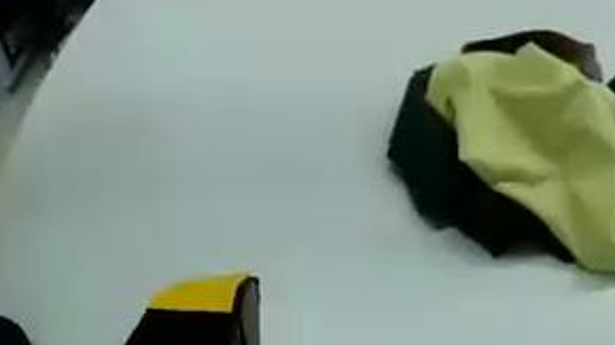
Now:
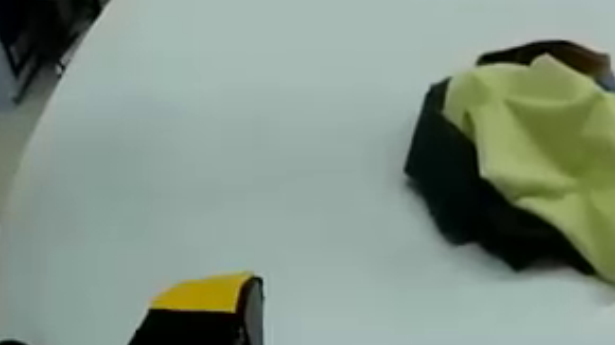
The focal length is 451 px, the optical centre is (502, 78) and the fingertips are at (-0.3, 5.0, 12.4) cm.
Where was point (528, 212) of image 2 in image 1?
[506, 197]
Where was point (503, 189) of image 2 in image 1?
[482, 173]
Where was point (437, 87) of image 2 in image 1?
[421, 74]
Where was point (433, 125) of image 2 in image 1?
[415, 111]
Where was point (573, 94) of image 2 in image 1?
[556, 81]
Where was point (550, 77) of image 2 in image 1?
[534, 65]
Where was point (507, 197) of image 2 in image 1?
[486, 182]
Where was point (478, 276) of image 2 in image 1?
[460, 262]
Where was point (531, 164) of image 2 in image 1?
[511, 149]
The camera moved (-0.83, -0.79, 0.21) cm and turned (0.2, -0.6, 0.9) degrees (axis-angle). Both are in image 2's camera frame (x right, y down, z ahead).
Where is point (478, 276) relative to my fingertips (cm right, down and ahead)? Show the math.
Same point in image 1: (460, 262)
Lens distortion: too large to triangulate
Estimated depth ≈ 26.0 cm
Right of the camera ≈ -1.5 cm
Down from the camera ≈ 12.3 cm
From the fingertips = (right, down, depth) - fingertips = (-1.5, 12.3, 26.0) - (-0.3, 5.0, 12.4) = (-1.2, 7.3, 13.6) cm
Between the fingers? no
